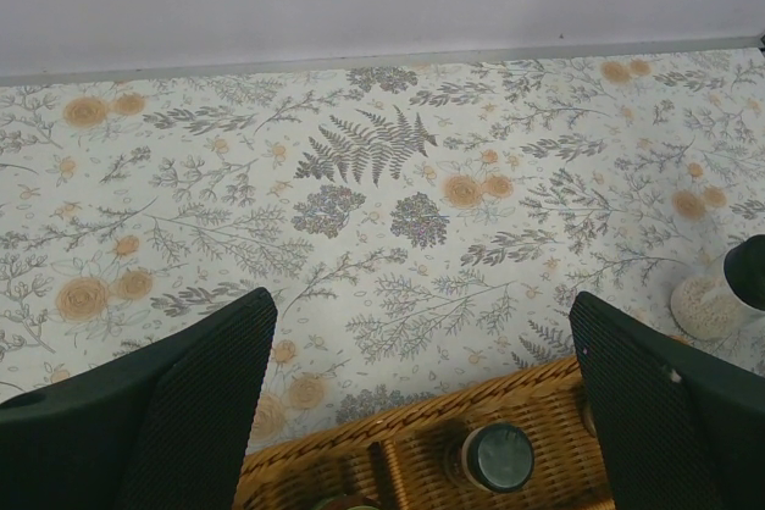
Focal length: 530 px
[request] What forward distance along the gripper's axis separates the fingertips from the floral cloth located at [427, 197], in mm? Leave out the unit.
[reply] 295
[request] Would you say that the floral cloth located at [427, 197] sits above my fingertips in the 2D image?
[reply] yes
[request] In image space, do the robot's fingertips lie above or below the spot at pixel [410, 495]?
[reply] above
